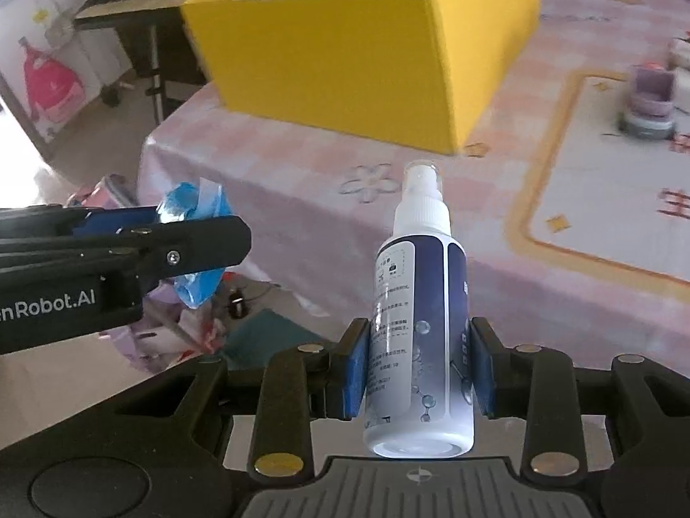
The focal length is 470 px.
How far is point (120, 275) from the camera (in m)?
0.10
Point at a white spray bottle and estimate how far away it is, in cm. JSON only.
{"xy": [418, 413], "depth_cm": 10.6}
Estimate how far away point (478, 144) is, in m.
0.33
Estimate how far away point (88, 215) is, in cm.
15.4
